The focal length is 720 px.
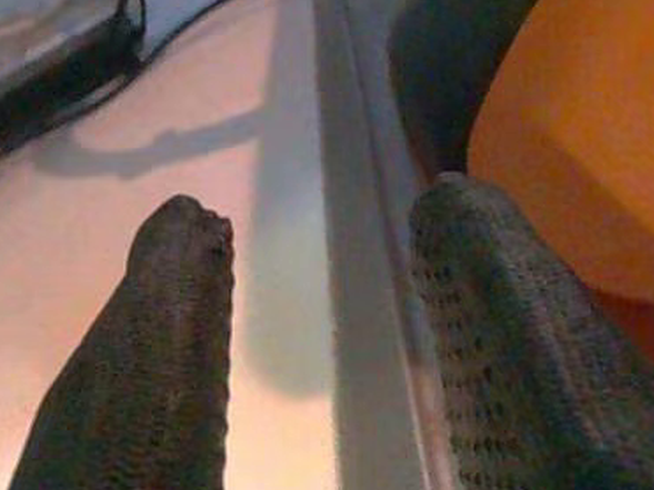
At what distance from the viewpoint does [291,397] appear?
20.7 centimetres

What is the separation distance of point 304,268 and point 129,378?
0.603ft

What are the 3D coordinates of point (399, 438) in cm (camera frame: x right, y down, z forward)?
(1.7, 4.6, 17.6)

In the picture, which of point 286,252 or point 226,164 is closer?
point 286,252

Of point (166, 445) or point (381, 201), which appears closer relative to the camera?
point (166, 445)

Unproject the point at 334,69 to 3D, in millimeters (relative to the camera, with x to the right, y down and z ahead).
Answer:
(3, -90, 359)

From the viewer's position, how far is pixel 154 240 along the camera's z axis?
3.42 inches

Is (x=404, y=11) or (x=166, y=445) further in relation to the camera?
(x=404, y=11)

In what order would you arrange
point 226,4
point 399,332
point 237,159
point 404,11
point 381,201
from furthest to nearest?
point 226,4
point 404,11
point 237,159
point 381,201
point 399,332

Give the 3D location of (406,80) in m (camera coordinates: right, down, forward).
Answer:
(0.040, -0.083, 0.356)

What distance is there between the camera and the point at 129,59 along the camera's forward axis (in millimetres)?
495

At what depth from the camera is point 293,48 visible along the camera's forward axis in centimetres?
40.6

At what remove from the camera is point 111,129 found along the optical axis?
17.11 inches

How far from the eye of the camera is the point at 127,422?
62mm

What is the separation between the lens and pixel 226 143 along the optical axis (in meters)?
0.352

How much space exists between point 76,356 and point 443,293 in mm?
45

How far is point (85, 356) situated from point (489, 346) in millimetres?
41

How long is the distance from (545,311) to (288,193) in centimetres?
22.6

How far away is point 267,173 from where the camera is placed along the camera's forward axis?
1.022ft

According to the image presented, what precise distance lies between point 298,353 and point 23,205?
0.261 m

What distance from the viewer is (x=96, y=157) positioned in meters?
0.413

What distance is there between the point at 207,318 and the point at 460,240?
31mm

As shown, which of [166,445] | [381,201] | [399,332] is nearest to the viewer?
[166,445]
